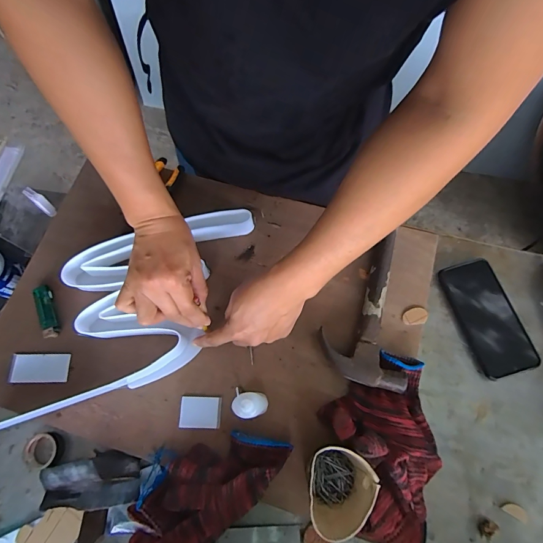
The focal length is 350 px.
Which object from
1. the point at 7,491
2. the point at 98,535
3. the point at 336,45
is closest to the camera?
the point at 336,45

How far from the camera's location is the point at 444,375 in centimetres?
48.6

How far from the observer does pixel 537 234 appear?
4.069ft

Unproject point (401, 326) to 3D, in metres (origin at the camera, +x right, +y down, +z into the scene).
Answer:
(0.183, 0.077, 0.490)

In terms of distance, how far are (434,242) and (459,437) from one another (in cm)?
27.3

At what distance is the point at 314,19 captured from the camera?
23.3 cm

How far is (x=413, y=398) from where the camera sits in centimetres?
44.9

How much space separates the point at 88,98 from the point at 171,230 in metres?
0.151

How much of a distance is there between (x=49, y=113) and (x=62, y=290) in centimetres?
150.8

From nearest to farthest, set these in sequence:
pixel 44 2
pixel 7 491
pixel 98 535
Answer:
pixel 44 2 → pixel 98 535 → pixel 7 491

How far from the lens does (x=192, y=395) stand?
0.474 m

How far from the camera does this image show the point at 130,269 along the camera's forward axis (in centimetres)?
40.7

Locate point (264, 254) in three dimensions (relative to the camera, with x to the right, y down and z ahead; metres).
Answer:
(-0.011, -0.027, 0.537)

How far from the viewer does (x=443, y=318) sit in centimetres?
51.6

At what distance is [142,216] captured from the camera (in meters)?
0.401

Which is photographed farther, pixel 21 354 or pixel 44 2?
pixel 21 354

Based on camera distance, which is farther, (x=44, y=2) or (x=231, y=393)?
(x=231, y=393)

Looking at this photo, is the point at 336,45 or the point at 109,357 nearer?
the point at 336,45

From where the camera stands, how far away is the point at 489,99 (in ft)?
0.867

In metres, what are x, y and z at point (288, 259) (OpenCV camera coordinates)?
(0.019, -0.013, 0.387)

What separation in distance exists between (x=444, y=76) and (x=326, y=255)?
184mm

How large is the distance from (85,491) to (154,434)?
100mm

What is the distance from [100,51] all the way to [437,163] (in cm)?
33.2
